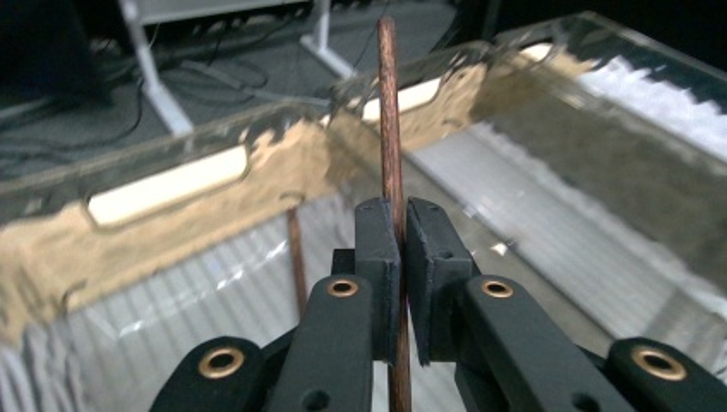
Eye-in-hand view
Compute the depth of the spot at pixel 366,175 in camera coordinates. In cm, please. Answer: Around 19.5 centimeters.
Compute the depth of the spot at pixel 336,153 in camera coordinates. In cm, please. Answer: Around 20.7 centimeters.
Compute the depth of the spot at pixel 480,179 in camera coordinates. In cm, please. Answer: Around 30.3 centimeters.
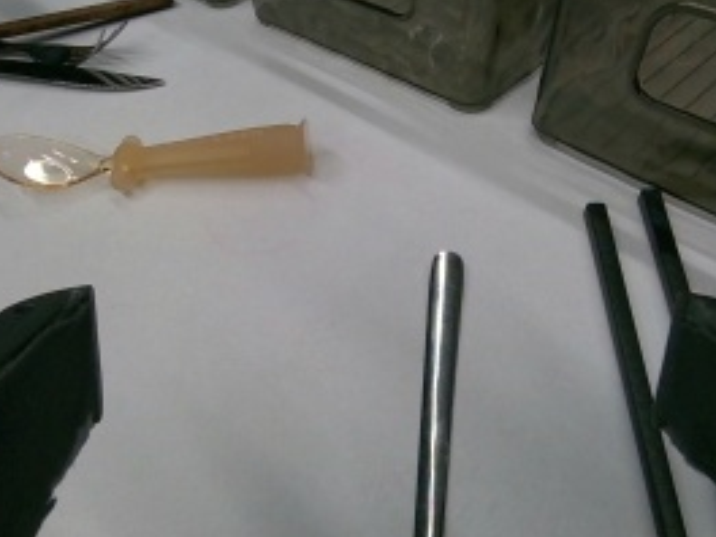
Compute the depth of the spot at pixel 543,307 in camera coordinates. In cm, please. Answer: Around 18.1 centimeters.
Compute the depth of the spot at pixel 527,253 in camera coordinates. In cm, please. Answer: Around 19.5 centimeters.
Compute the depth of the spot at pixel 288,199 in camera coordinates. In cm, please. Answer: Around 21.9 centimeters.
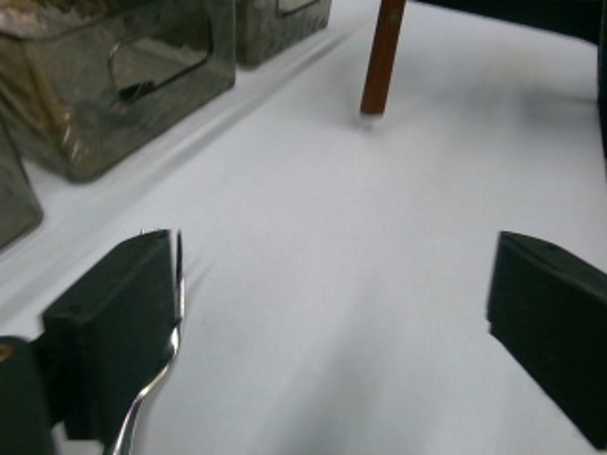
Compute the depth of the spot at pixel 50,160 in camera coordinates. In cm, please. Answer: Around 21.0 centimeters.
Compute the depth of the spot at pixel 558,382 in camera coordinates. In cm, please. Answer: Around 7.7 centimeters.
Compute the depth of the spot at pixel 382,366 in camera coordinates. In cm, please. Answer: Around 16.4 centimeters.
